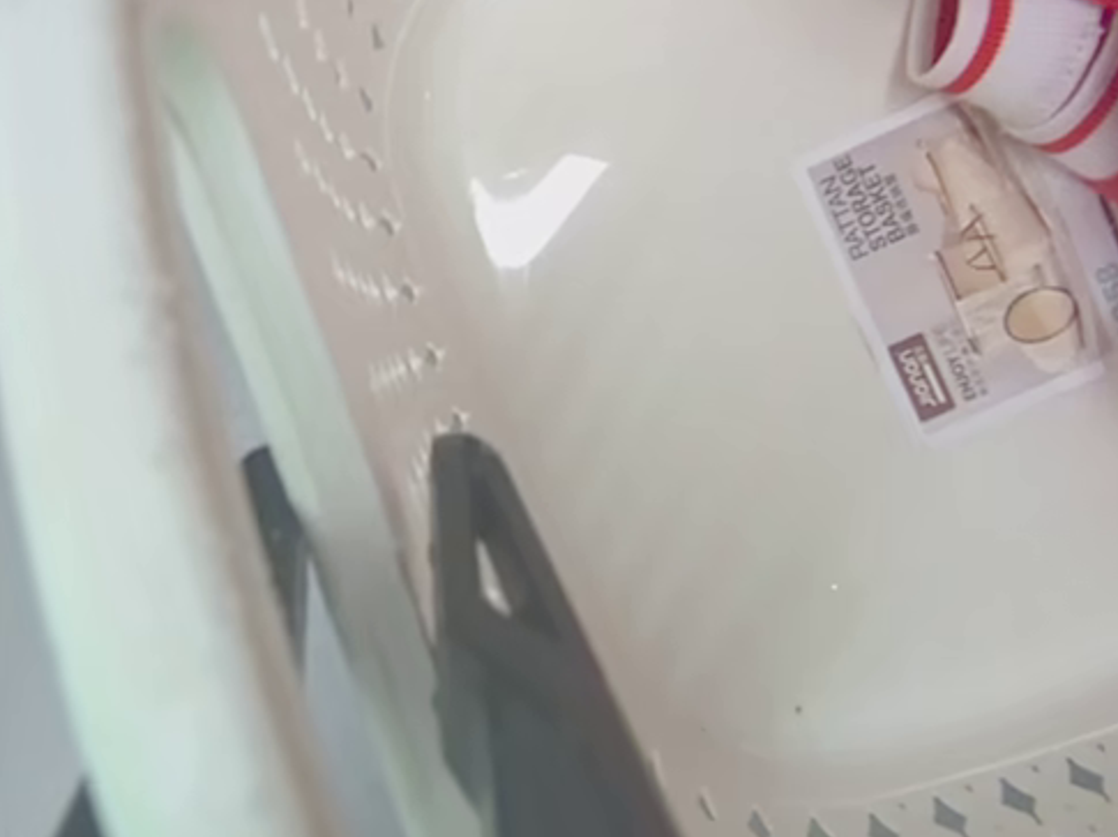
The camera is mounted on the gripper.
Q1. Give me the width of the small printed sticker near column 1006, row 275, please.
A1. 60 mm.

